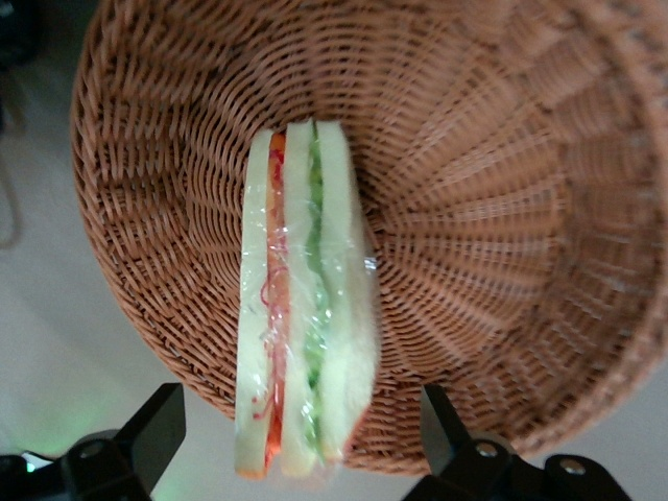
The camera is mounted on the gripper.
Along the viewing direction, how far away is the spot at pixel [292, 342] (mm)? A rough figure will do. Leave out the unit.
152
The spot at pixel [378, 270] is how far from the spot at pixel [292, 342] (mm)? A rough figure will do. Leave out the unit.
98
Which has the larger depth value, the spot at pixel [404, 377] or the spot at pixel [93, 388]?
spot at pixel [93, 388]
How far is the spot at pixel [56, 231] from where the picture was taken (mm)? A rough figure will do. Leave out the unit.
316
